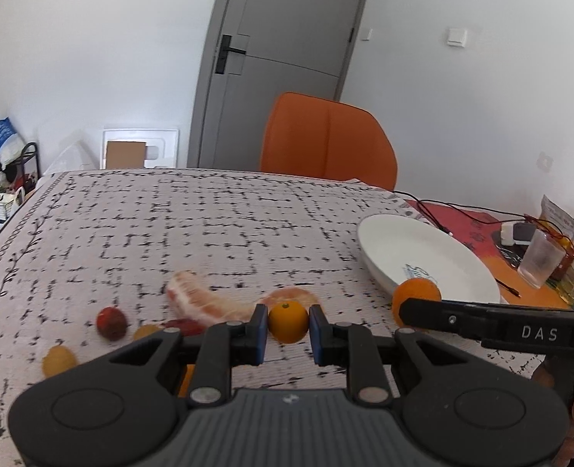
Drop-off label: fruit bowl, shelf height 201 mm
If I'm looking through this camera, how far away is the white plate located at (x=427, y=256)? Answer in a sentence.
I'd say 14.9 in.

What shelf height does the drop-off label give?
The label gives a shelf height of 201 mm.

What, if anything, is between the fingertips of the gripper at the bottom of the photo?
A small round orange fruit appears to be between its fingertips.

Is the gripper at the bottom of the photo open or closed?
Partly open

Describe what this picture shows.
Black robot grippers reach over a table with a patterned covering, several small fruits and a white bowl, with an orange chair and a grey door behind.

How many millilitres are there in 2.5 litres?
2,500 millilitres

